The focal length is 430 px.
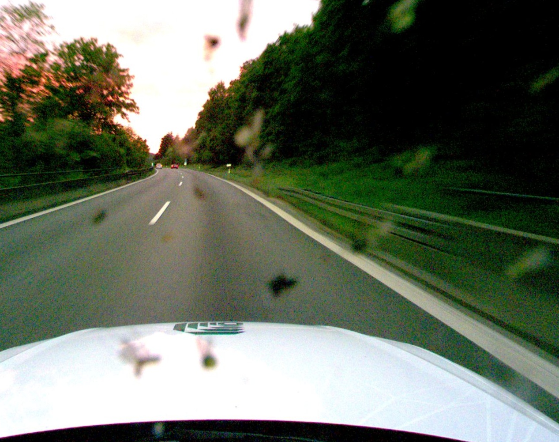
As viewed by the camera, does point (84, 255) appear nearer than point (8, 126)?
Yes

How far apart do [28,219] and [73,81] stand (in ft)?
104

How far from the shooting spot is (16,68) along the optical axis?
27.1 m

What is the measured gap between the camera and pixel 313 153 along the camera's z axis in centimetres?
3182

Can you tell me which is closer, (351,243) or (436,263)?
(436,263)

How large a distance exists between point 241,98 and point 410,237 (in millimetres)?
58335

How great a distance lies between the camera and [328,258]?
728 cm

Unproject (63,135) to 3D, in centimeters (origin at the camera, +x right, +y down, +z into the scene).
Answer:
(-1795, -685, 3264)

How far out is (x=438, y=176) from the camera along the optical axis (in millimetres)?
16199

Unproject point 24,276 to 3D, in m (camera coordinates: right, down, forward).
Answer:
(-3.50, 0.78, 5.53)

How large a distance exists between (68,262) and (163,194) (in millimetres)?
14609

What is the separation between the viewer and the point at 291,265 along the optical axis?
22.3 feet

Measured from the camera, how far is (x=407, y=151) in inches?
889

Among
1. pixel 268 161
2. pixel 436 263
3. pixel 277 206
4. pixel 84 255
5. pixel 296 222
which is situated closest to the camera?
pixel 436 263

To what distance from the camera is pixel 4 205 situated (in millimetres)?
10887

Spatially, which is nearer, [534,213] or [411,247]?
[411,247]

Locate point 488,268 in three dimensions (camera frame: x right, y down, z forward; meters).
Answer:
(2.09, 0.44, 4.97)

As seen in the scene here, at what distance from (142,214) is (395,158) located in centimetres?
1250

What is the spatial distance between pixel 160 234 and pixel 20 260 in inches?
127

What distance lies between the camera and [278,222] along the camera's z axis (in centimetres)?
1158

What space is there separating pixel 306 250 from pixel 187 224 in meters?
4.04

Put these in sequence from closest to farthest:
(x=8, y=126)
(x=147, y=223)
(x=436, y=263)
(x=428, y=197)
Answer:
1. (x=436, y=263)
2. (x=147, y=223)
3. (x=428, y=197)
4. (x=8, y=126)

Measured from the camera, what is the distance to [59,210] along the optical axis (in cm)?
1321
